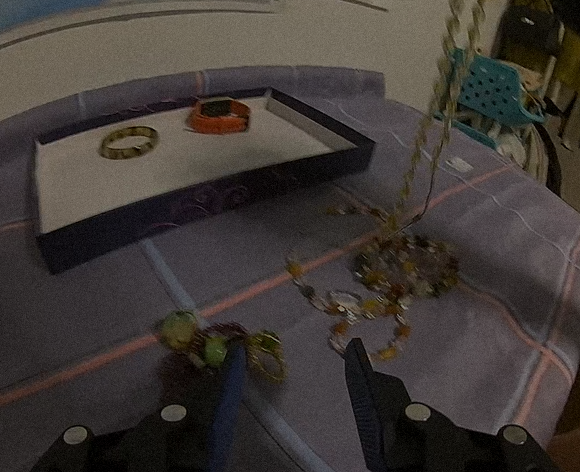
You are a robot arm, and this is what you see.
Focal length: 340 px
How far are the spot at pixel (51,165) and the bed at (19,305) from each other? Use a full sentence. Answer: The vector from the spot at pixel (51,165) to the bed at (19,305) has a length of 179 millimeters.
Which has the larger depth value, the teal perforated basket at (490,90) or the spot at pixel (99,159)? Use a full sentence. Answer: Looking at the teal perforated basket at (490,90) and the spot at pixel (99,159), the one further back is the teal perforated basket at (490,90).
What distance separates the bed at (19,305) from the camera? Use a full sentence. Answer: The distance from the camera to the bed at (19,305) is 149 millimeters.
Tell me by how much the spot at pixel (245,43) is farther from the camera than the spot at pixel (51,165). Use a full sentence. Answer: The spot at pixel (245,43) sits deeper in the scene than the spot at pixel (51,165), by 181 millimeters.
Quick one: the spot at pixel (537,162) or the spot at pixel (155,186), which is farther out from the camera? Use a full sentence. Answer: For the spot at pixel (155,186) versus the spot at pixel (537,162), the deeper object is the spot at pixel (537,162).
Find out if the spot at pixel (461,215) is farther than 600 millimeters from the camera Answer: nope
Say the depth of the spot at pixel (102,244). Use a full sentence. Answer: Along the camera's viewing axis, the spot at pixel (102,244) is 188 millimeters out.
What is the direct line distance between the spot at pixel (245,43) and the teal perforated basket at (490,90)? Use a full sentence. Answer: Taking depth into account, the spot at pixel (245,43) and the teal perforated basket at (490,90) are 692 millimeters apart.
